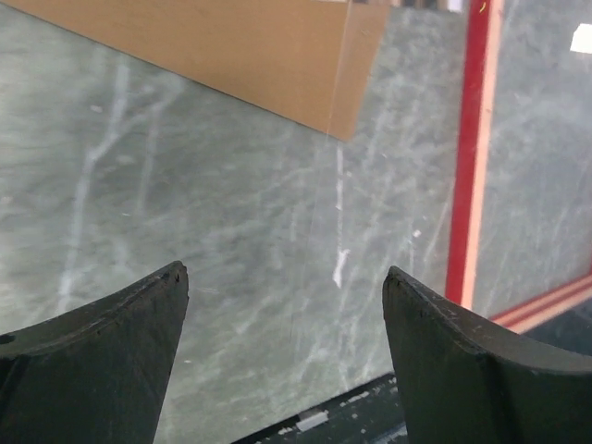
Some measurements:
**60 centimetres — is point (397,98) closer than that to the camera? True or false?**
True

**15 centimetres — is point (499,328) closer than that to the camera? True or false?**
True

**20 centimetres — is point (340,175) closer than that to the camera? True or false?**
False

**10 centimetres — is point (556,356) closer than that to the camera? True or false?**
True

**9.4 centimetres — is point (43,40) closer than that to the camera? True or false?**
False

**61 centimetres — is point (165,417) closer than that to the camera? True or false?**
True

